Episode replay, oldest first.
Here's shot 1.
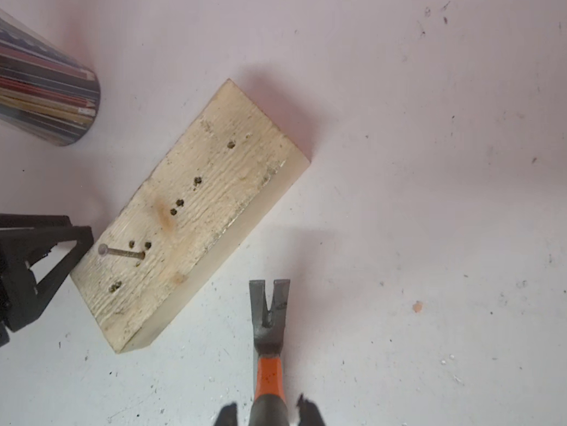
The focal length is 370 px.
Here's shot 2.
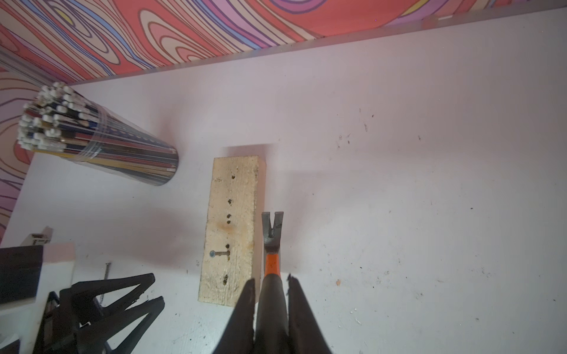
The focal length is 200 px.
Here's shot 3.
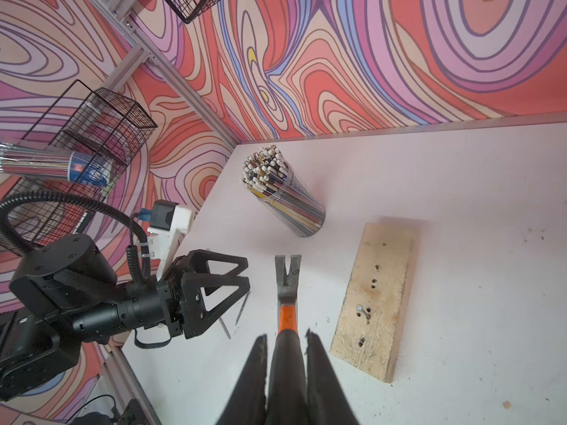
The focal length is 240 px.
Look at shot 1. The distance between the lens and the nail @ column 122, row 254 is 0.289 m.
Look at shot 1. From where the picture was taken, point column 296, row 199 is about 0.290 m away.
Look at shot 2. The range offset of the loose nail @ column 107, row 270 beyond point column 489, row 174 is 0.123 m.
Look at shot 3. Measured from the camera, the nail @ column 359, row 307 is 0.344 m away.
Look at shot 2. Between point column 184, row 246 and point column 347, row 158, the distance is 0.309 m.
